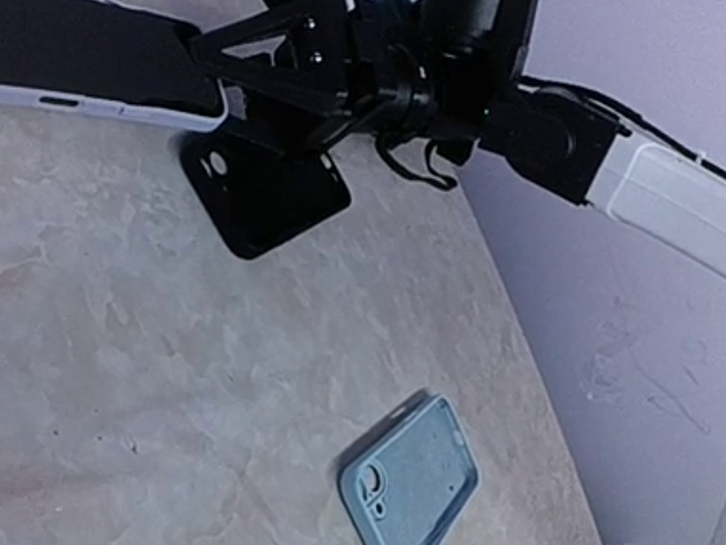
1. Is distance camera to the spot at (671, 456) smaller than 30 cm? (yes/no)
no
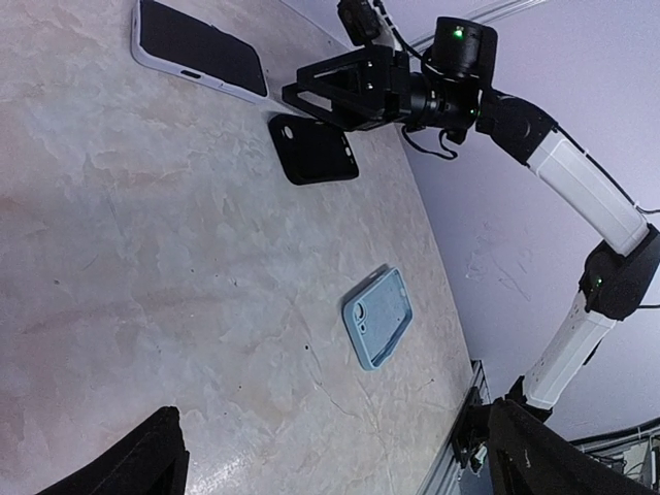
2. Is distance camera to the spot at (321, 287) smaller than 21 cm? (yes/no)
no
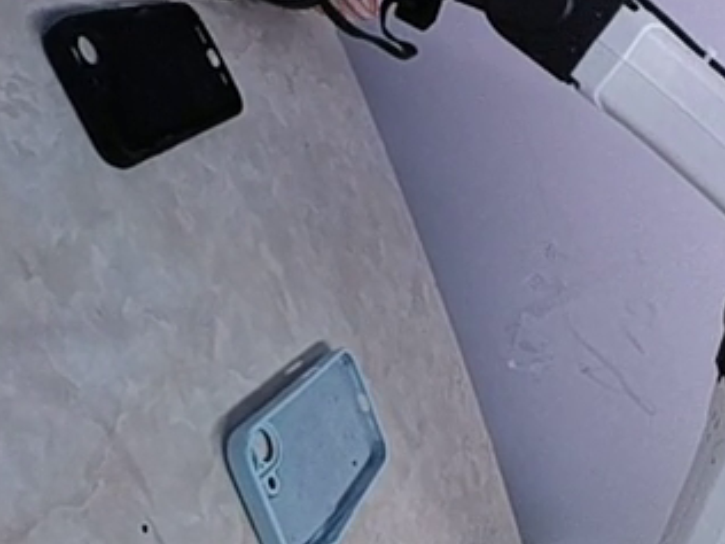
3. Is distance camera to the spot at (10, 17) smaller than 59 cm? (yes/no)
yes
